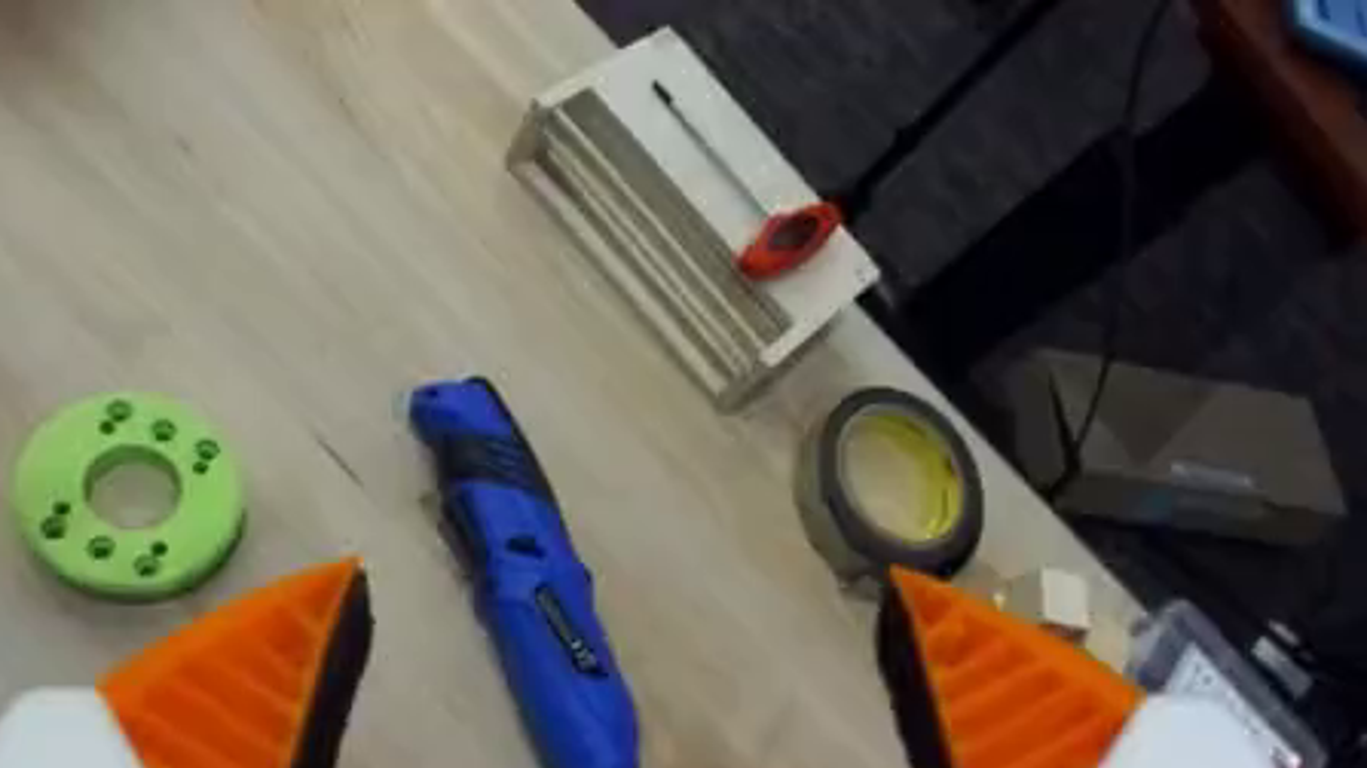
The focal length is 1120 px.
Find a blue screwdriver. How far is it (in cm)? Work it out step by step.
Position in the image: (506, 533)
Edges: (491, 630), (592, 586)
Apparent size = √((592 - 491)² + (630 - 586)²) = 110 px
Real size ≈ 4.9 cm
Depth = focal length · real size / apparent size = 1120 · 4.9 / 110 = 49.9 cm
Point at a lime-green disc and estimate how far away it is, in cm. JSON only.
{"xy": [133, 564], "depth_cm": 45.2}
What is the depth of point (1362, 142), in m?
1.176
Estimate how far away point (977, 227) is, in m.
2.065
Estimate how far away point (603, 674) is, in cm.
48.8
